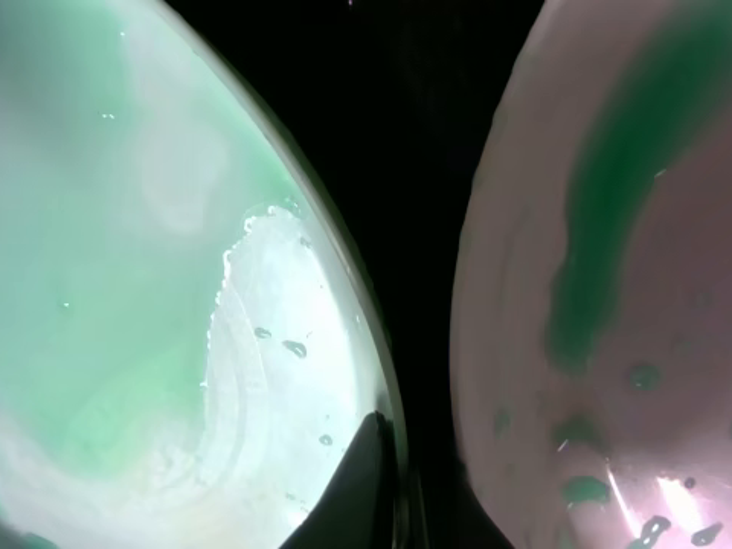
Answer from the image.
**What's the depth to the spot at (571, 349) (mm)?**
82 mm

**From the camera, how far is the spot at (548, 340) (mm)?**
82 mm

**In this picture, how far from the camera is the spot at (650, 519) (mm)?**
90 mm

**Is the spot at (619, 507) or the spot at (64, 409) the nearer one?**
the spot at (619, 507)

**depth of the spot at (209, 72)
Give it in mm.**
80 mm

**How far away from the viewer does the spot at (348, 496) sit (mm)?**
64 mm

